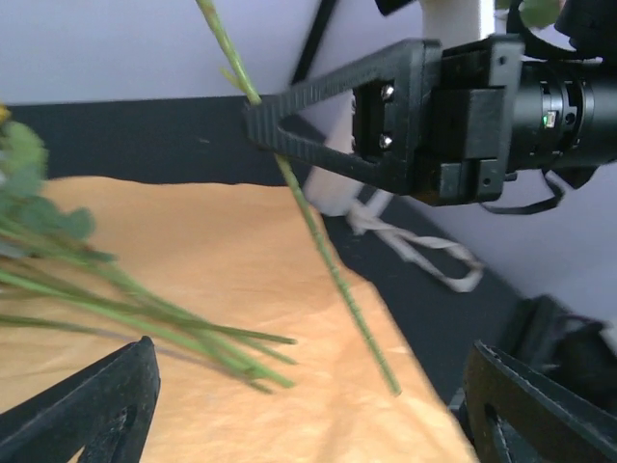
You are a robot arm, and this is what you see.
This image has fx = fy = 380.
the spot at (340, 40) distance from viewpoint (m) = 0.85
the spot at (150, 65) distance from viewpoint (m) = 0.65
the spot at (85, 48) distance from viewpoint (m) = 0.55
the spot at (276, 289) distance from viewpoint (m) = 0.47
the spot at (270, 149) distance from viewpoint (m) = 0.17
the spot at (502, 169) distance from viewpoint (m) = 0.16
